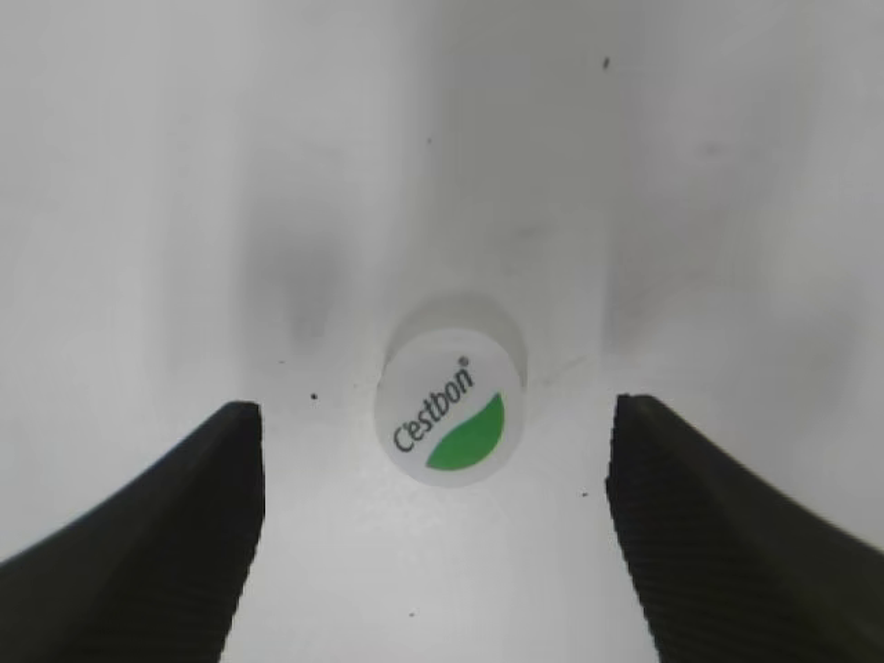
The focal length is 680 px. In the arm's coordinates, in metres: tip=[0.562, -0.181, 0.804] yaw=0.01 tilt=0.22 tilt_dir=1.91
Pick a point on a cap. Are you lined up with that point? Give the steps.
Cap: pixel (450, 406)
Going straight down, the gripper lands at: (442, 419)
Error right in the picture ≈ 0.001 m
Error up in the picture ≈ 0.003 m
Picture right, in the arm's axes = (cos(yaw), sin(yaw)) = (cos(0.01), sin(0.01)) = (1.000, 0.010)
Picture up, in the arm's axes = (-sin(yaw), cos(yaw)) = (-0.010, 1.000)
Move = error right × picture right + error up × picture up = 0.001 × (1.000, 0.010) + 0.003 × (-0.010, 1.000) = (0.001, 0.003) m
New position = tip + move = (0.562, -0.181) + (0.001, 0.003) = (0.563, -0.178) m
Distance to move = √(0.001² + 0.003²) = 0.003 m
Lined up (within 0.02 m)? 0.003 < 0.02, so yes
